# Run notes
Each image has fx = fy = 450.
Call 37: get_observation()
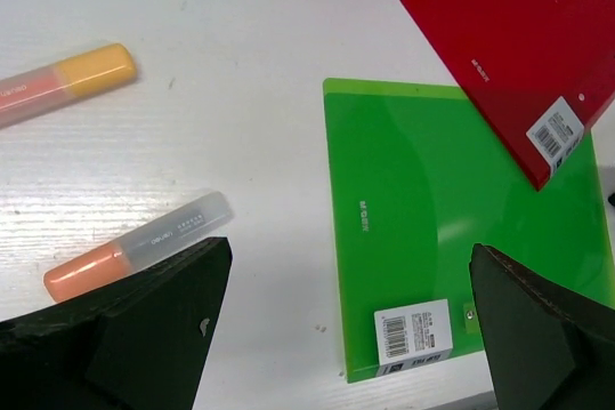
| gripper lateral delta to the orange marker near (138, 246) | 141 mm to the left |
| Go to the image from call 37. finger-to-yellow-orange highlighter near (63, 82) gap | 242 mm |
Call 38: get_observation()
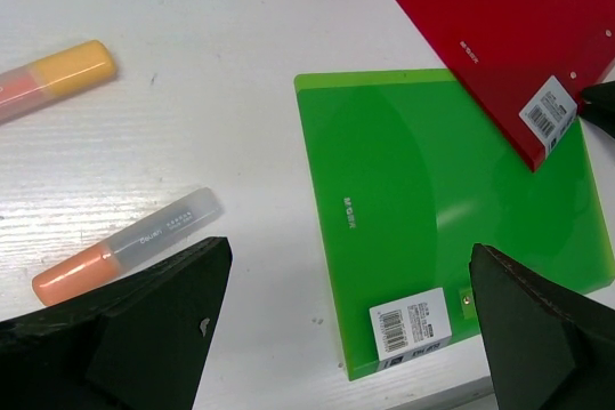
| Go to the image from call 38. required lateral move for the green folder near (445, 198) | right |
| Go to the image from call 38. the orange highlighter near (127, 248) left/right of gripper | left |
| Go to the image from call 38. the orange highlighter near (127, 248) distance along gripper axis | 73 mm |
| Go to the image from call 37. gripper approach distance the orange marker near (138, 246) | 76 mm |
